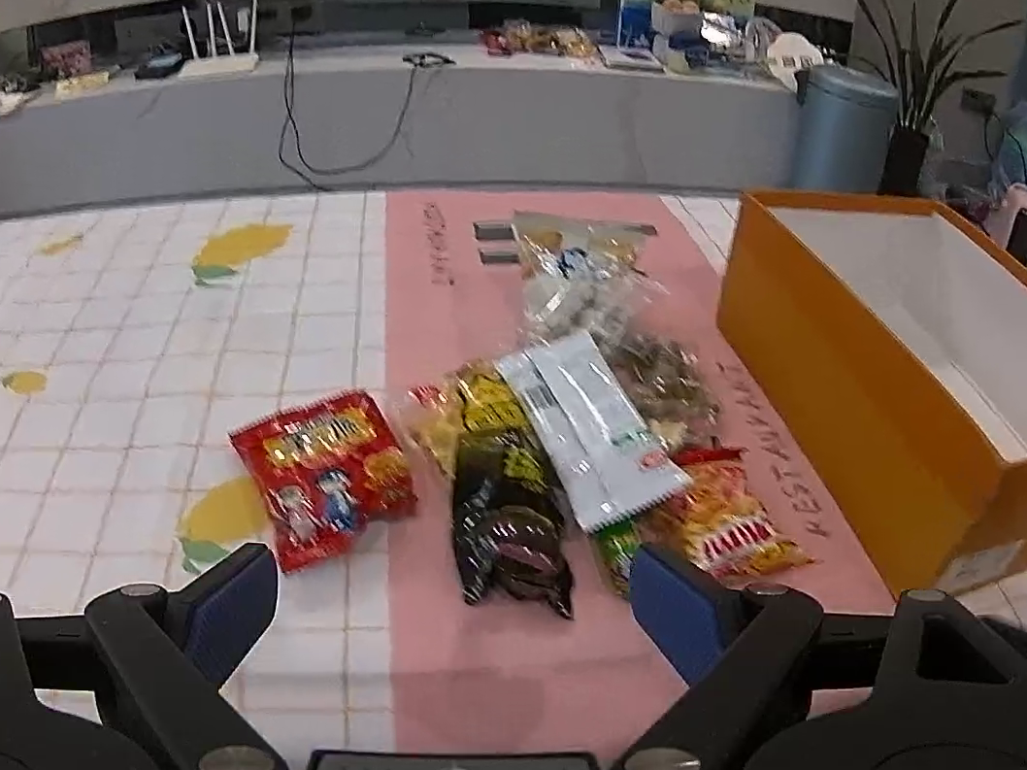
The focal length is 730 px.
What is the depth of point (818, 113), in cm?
145.4
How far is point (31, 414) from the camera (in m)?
0.448
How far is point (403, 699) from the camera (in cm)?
30.1
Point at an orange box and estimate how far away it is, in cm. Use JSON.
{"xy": [975, 432], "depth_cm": 27.2}
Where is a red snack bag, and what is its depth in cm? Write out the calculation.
Location: (328, 468)
Endpoints: (264, 501), (400, 447)
Size in the image = √((400 - 264)² + (501 - 447)²) = 146 px
True size ≈ 7.9 cm
Distance from the camera = focal length · true size / size in the image = 730 · 7.9 / 146 = 39.5 cm
